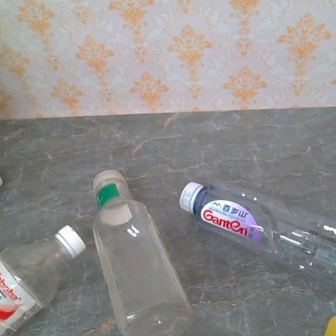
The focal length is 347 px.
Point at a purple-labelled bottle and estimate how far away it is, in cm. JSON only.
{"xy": [271, 227], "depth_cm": 31.0}
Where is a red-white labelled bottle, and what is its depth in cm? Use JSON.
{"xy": [10, 289], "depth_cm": 31.1}
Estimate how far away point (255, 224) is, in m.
0.315
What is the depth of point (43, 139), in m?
0.563
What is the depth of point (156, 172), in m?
0.458
